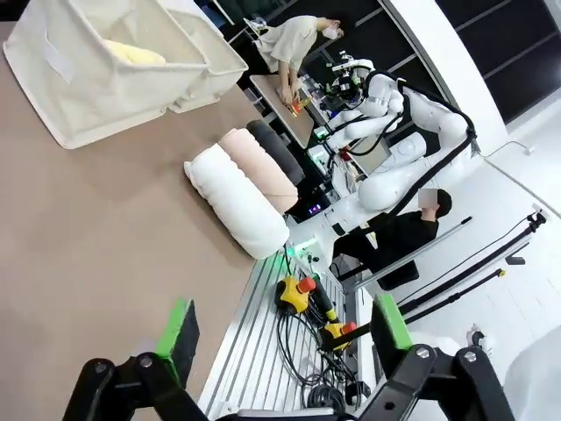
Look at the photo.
Tell me the distance between the camera and the point at [343, 291].

1.292 m

What's the difference between how far the point at [497, 147] is and how far the point at [28, 255] is from the camera?

3.843 m

Camera-to-point at [192, 72] range?

0.457 m

